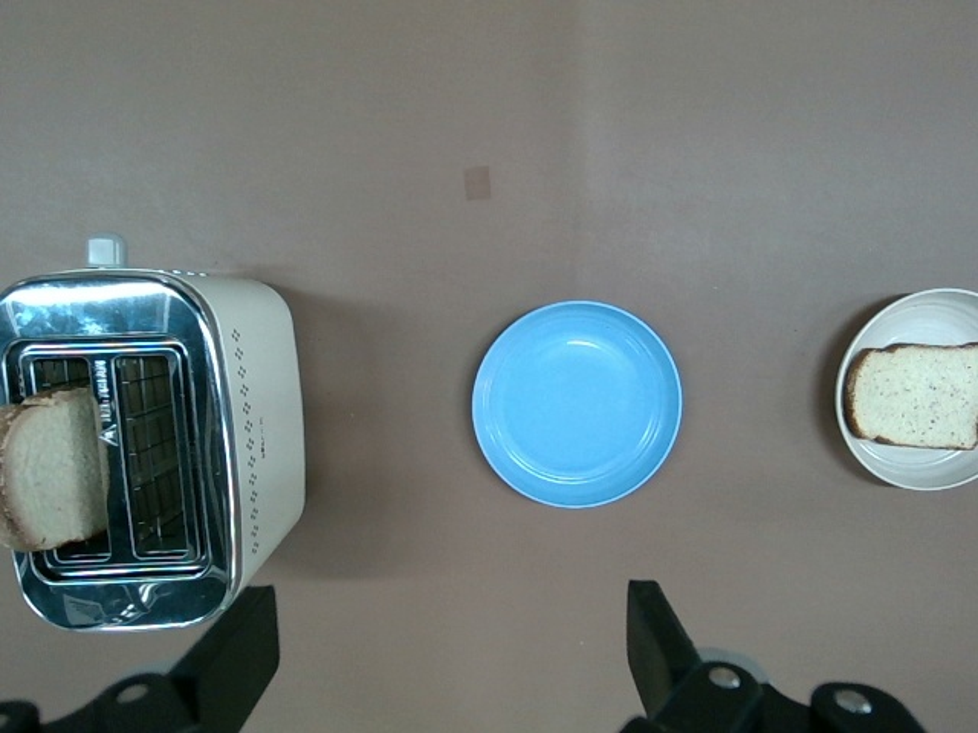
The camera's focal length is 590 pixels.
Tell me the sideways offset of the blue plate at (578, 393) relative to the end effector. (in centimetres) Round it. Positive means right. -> 9
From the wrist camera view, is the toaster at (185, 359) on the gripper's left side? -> Yes
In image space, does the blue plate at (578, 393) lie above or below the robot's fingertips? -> Above
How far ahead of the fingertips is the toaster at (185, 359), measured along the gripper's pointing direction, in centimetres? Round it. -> 23
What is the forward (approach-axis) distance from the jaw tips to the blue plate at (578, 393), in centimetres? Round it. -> 41
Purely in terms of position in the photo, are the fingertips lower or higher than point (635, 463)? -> Lower
